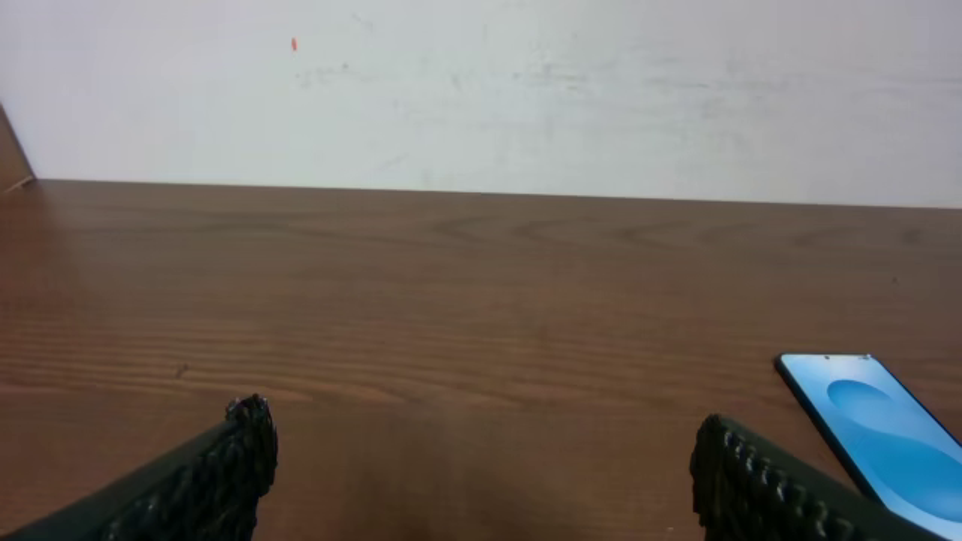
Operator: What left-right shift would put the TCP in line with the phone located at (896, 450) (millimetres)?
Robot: 245 mm to the right or so.
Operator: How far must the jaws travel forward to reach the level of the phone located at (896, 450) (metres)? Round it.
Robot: 0.14 m forward.
